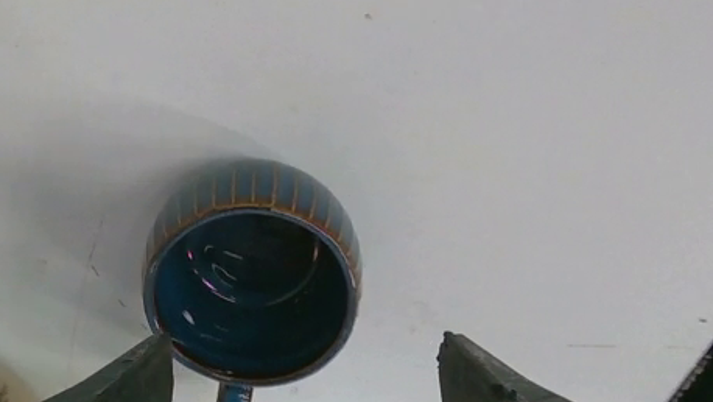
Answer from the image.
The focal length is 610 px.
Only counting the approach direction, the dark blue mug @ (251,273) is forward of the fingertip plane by 9.6 cm.
